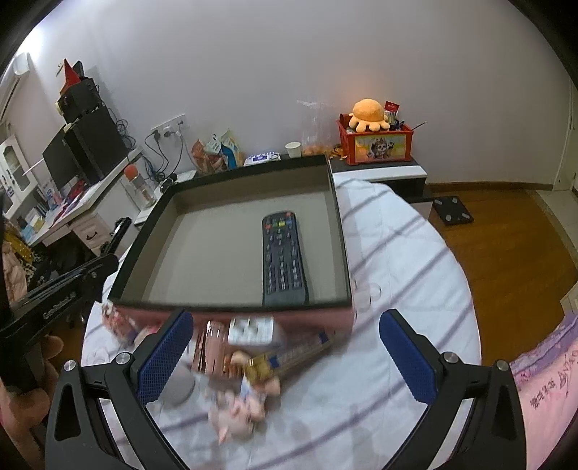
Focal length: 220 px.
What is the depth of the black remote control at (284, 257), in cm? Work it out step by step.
True size ≈ 4.2 cm
Opposite edges: (263, 258), (301, 257)
Apparent size = √((301 − 263)² + (258 − 257)²) = 38 px
Distance from the camera = focal length × true size / apparent size = 220 × 4.2 / 38 = 24.3 cm
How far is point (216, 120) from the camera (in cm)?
98.8
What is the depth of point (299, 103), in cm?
85.4
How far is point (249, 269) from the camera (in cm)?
26.5
